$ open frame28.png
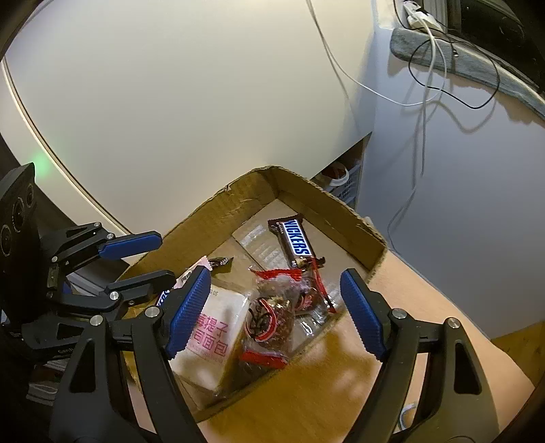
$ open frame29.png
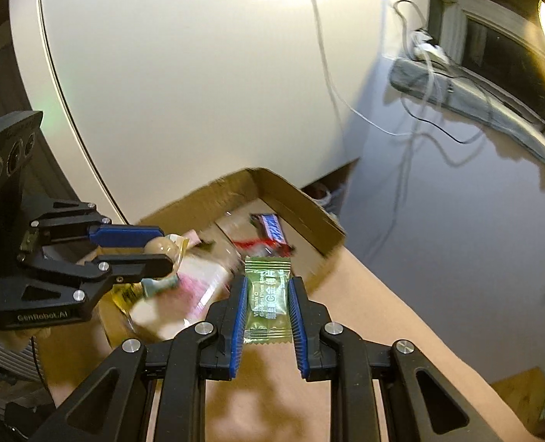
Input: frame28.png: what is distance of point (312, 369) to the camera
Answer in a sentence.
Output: Measured from the camera, point (312, 369) is 15.7 cm away.
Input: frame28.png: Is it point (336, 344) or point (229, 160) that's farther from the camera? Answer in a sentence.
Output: When point (336, 344) and point (229, 160) are compared by camera distance, the farther is point (229, 160).
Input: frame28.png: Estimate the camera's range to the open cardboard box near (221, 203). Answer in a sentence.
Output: By my estimate, the open cardboard box near (221, 203) is 23.5 cm from the camera.
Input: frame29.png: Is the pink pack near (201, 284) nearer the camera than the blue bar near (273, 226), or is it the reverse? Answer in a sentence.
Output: Between the pink pack near (201, 284) and the blue bar near (273, 226), the one closer to the camera is the pink pack.
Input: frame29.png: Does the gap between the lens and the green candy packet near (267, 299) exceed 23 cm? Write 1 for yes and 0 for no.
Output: 0
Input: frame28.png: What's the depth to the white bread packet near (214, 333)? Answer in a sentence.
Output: Along the camera's viewing axis, the white bread packet near (214, 333) is 15.4 cm out.
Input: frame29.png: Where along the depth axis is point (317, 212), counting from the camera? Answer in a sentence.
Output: The camera sees point (317, 212) at a depth of 26.7 cm.
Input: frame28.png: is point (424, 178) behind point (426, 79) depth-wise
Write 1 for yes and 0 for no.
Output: 1
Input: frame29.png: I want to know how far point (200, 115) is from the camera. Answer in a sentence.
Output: Point (200, 115) is at a depth of 30.8 cm.
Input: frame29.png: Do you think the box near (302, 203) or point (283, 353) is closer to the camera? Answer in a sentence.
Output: Weighing the box near (302, 203) against point (283, 353) for camera distance, the nearer is point (283, 353).
